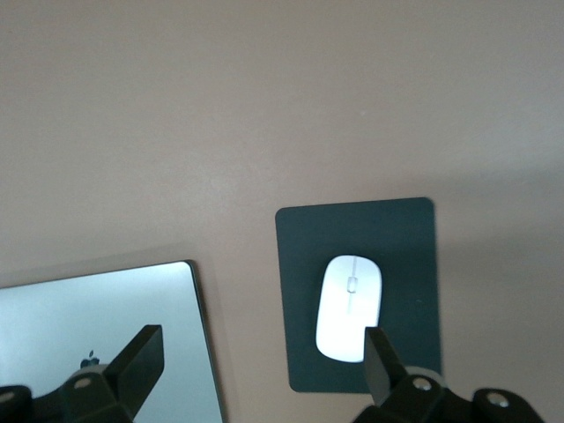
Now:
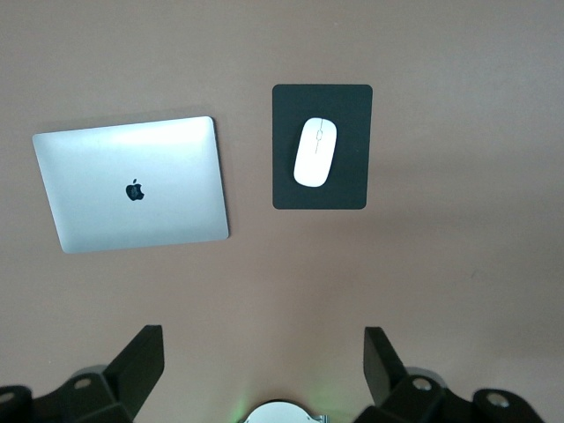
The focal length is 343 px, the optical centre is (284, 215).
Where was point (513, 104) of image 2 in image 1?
out of view
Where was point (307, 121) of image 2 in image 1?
[332, 261]
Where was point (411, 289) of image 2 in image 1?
out of view
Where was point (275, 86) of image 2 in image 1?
[279, 211]
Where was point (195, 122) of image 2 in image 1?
[166, 271]
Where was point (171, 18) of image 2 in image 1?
[131, 132]
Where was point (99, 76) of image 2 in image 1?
[46, 215]
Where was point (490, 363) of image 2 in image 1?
out of view
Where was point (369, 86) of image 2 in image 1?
[428, 200]
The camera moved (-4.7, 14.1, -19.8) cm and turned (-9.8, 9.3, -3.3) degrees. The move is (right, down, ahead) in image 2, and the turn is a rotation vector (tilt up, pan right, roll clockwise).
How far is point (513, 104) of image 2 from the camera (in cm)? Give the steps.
Same point in image 1: out of view, so can't triangulate
Depth ≈ 56.6 cm
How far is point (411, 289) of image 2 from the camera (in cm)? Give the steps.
Same point in image 1: out of view, so can't triangulate
Depth ≈ 64.6 cm
